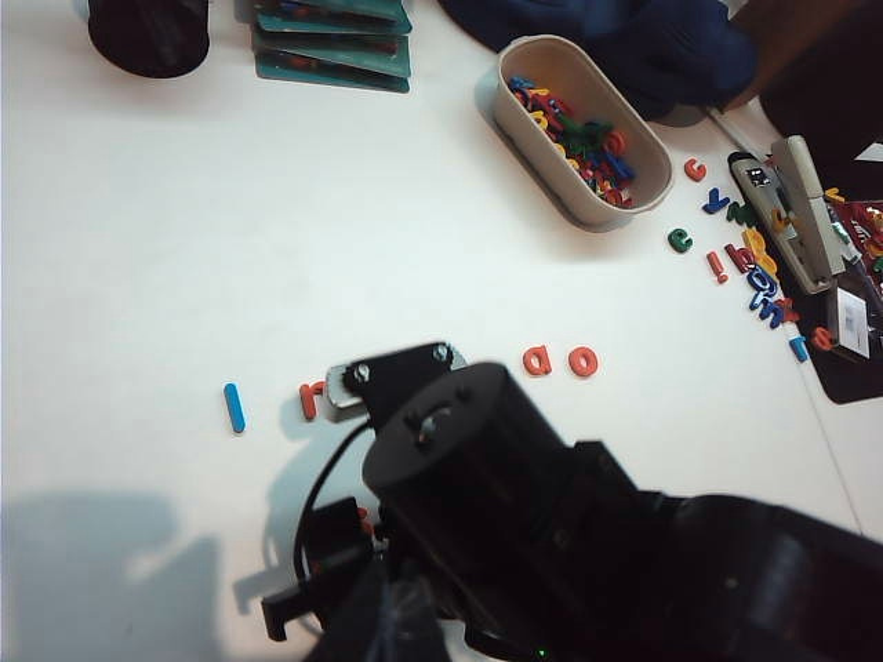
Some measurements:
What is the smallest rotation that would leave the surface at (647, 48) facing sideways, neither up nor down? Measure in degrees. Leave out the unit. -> 7
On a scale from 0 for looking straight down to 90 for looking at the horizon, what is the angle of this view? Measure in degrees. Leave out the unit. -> 31
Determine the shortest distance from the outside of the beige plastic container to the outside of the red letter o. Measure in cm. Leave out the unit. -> 11.3
